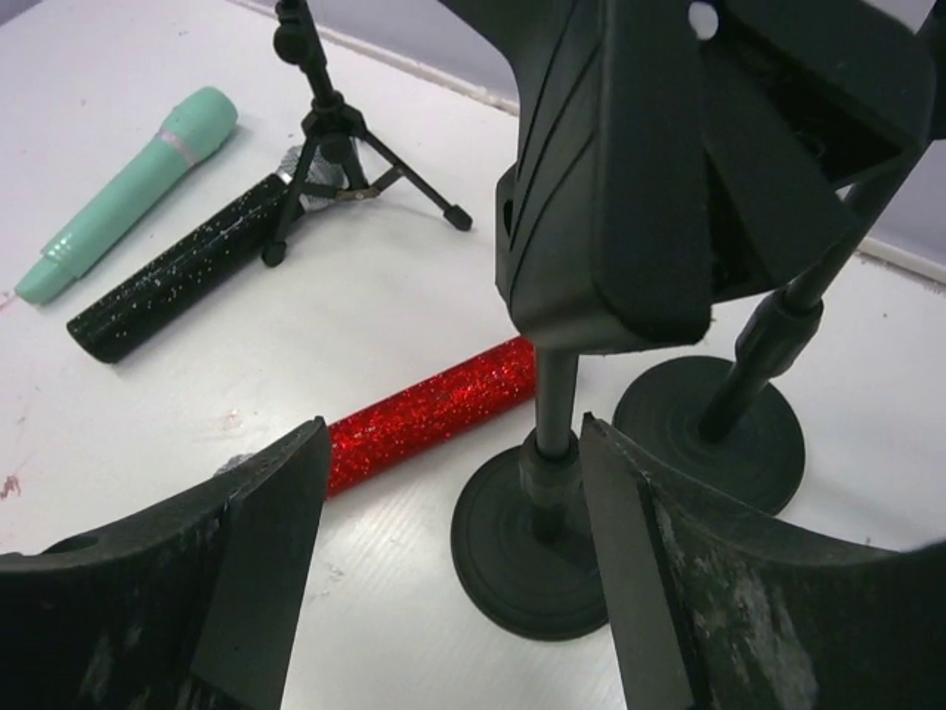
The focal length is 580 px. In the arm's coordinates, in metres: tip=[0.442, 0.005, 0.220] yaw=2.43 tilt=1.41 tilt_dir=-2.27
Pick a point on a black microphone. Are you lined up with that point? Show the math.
Black microphone: pixel (139, 306)
Spot straight below the gripper: (493, 576)
Error right in the image ~ -0.245 m
Error up in the image ~ 0.183 m
Image right, in the arm's axes = (cos(yaw), sin(yaw)) = (cos(2.43), sin(2.43)) = (-0.757, 0.653)
Image up, in the arm's axes = (-sin(yaw), cos(yaw)) = (-0.653, -0.757)
Move = error right * image right + error up * image up = -0.245 * (-0.757, 0.653) + 0.183 * (-0.653, -0.757) = (0.066, -0.299) m
Target = tip + move = (0.442, 0.005) + (0.066, -0.299) = (0.508, -0.294) m
Distance to move = sqrt(0.066**2 + (-0.299)**2) = 0.306 m
Lined up (within 0.02 m)? 0.306 >= 0.02, so no
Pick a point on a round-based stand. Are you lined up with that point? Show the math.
Round-based stand: pixel (757, 465)
Spot straight below the gripper: (493, 576)
Error right in the image ~ 0.151 m
Error up in the image ~ 0.053 m
Image right, in the arm's axes = (cos(yaw), sin(yaw)) = (cos(2.43), sin(2.43)) = (-0.757, 0.653)
Image up, in the arm's axes = (-sin(yaw), cos(yaw)) = (-0.653, -0.757)
Move = error right * image right + error up * image up = 0.151 * (-0.757, 0.653) + 0.053 * (-0.653, -0.757) = (-0.149, 0.058) m
Target = tip + move = (0.442, 0.005) + (-0.149, 0.058) = (0.293, 0.063) m
Distance to move = sqrt((-0.149)**2 + 0.058**2) = 0.160 m
Lined up (within 0.02 m)? 0.160 >= 0.02, so no
